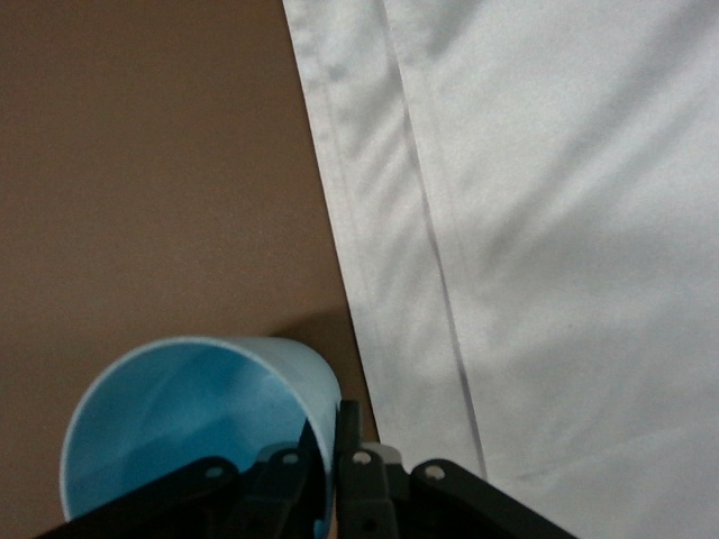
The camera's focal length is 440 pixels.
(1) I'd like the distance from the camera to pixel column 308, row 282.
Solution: 7.7 in
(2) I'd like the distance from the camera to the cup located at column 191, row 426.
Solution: 7.0 in
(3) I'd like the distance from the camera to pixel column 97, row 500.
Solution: 5.4 in
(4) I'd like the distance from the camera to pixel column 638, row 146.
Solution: 7.4 in
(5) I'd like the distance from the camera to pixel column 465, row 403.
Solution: 7.6 in
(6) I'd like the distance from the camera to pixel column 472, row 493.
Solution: 4.0 in
